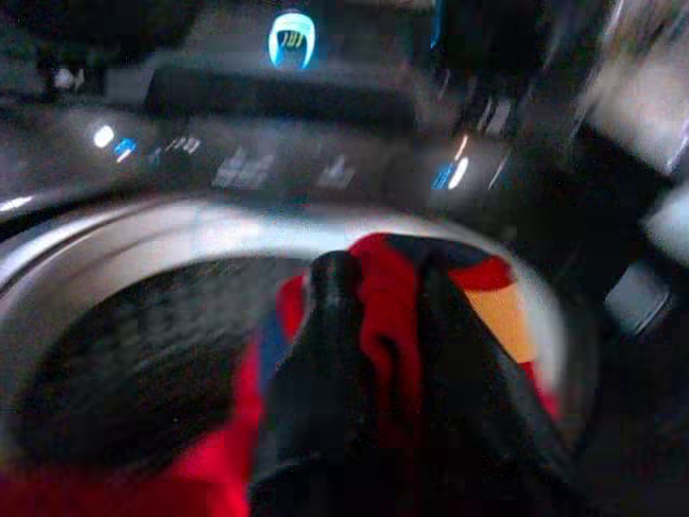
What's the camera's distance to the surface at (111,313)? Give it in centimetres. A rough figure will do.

42

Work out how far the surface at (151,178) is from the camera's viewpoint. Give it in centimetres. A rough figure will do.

38

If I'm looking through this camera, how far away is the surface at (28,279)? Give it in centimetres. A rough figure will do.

35

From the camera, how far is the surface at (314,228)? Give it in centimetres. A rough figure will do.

40

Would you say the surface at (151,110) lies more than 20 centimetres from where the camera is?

yes

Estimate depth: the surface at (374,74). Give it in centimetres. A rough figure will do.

34

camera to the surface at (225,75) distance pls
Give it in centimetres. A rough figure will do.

34

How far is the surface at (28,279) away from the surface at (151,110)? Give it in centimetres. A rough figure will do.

17

